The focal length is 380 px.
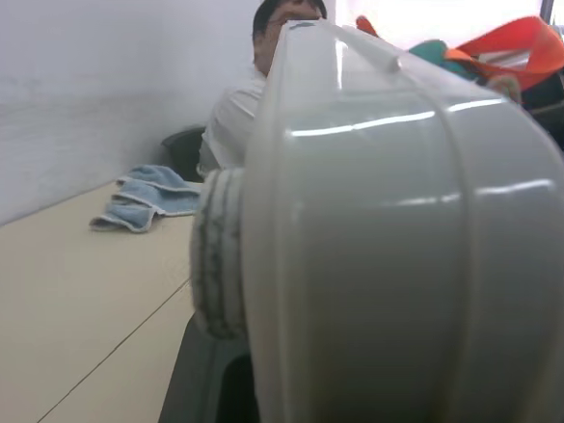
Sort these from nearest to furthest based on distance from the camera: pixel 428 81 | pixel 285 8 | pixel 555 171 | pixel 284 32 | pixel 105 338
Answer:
1. pixel 555 171
2. pixel 428 81
3. pixel 284 32
4. pixel 105 338
5. pixel 285 8

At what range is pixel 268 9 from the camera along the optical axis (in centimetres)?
84.0

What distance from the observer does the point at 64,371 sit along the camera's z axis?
0.307m

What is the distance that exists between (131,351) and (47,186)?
447 mm

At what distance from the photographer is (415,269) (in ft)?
0.159

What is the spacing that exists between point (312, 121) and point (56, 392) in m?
0.327

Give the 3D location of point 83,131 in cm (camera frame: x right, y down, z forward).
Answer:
(-36.4, -14.7, 69.5)

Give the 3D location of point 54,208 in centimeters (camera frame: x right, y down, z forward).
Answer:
(-38.2, -0.5, 63.6)

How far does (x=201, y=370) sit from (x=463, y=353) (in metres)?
0.041

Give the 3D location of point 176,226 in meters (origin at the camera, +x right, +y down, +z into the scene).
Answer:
(-0.156, 0.023, 0.568)

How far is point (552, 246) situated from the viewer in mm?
46

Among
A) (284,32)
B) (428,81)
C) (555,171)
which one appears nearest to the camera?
(555,171)

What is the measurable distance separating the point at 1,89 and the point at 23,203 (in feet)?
0.582

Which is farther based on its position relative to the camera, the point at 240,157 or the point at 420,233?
the point at 240,157

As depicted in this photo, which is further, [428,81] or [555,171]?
[428,81]

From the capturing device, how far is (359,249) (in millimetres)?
48

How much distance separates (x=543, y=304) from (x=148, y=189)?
0.710 meters

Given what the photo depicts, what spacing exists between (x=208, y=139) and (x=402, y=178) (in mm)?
932

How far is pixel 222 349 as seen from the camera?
65 millimetres

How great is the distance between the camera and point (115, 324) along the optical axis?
362 millimetres

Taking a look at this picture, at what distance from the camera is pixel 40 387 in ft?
0.957

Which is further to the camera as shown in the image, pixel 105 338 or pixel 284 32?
pixel 105 338

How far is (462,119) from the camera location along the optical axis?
0.190 feet
